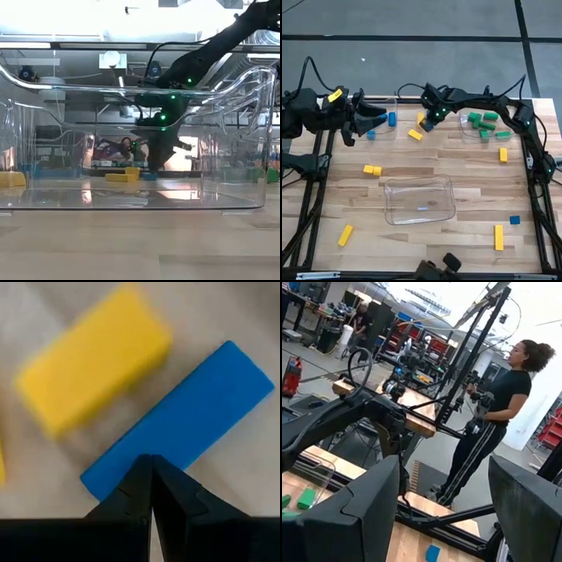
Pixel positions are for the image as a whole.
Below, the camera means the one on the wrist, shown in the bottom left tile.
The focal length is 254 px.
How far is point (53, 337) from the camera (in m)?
0.119
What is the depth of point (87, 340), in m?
0.088
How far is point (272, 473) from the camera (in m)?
0.113
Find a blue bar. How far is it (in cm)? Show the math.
Position in the image: (186, 418)
Edges: (154, 407), (198, 456)
Apparent size = √((198 − 154)² + (456 − 407)²) = 66 px
Actual size ≈ 2.6 cm
Depth = focal length × actual size ÷ apparent size = 254 × 2.6 ÷ 66 = 10.0 cm
